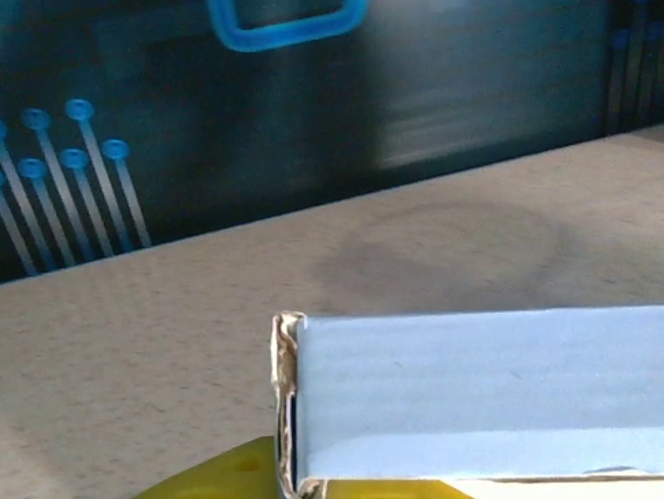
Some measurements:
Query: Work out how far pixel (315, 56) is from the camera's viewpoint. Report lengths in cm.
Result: I'd estimate 48.5 cm.
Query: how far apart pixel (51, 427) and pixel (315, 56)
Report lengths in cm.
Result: Close to 36.6 cm.
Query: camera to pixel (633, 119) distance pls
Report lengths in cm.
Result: Roughly 60.3 cm.
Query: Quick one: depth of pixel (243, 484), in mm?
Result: Close to 71 mm.
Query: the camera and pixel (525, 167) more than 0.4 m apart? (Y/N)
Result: Y.
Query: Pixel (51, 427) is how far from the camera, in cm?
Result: 28.4 cm.
